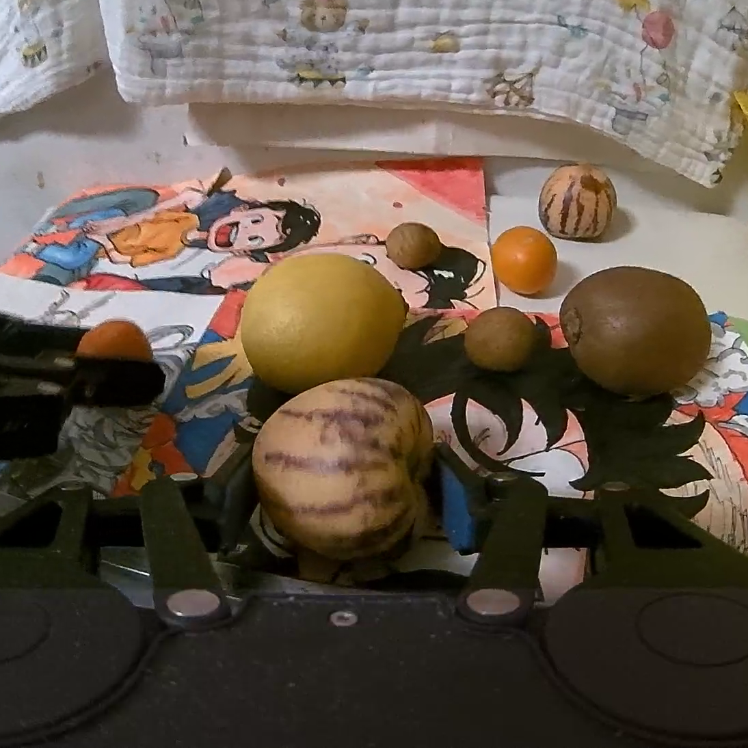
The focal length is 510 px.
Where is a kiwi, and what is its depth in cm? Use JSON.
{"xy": [636, 329], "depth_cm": 16.5}
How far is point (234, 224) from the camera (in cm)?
34.7
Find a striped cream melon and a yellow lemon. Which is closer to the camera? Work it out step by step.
Striped cream melon: pixel (342, 476), depth ≈ 11.2 cm
Yellow lemon: pixel (321, 323), depth ≈ 17.9 cm
Comparison: 11.2 < 17.9
Closer to the camera: striped cream melon
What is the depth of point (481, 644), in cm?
4.8
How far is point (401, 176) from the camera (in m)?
0.356
